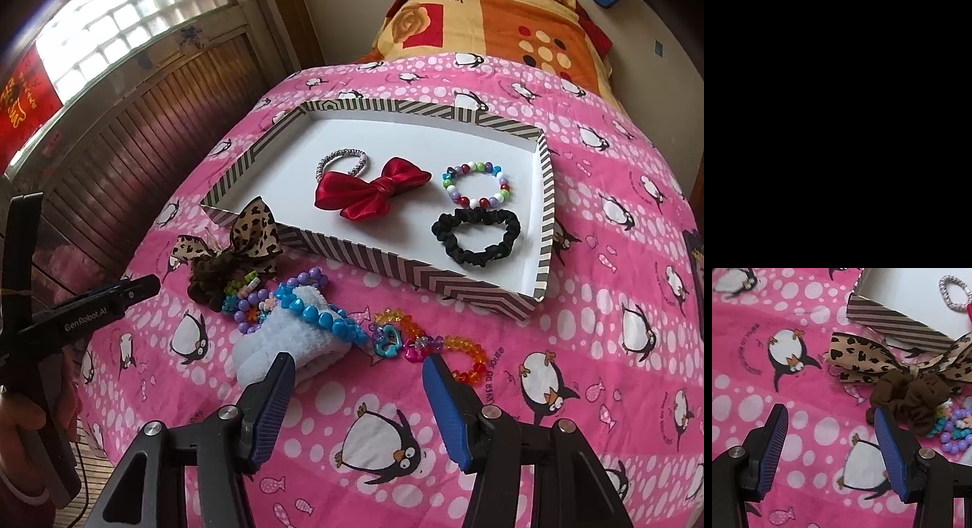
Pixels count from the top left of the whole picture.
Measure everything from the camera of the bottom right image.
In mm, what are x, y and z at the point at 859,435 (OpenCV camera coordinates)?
(14, 30, 179)

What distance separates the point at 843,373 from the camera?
186mm

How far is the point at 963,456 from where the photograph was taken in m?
0.182

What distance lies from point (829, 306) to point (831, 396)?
0.306 ft

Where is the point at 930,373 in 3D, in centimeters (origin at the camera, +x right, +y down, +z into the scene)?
(7.4, -1.9, 17.5)

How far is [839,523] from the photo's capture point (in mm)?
157

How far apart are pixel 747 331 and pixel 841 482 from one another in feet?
0.516

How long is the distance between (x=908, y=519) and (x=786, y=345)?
188 mm

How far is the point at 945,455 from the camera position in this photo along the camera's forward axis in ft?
0.602

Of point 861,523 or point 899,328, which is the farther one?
point 899,328

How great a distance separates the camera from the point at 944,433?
0.586ft

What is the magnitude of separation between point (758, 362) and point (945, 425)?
17.2 cm

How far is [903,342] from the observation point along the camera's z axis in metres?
0.212

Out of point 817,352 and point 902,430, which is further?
point 817,352

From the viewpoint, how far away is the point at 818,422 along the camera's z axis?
0.177 m

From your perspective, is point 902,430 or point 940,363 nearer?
point 902,430

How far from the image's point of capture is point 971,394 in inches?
8.11
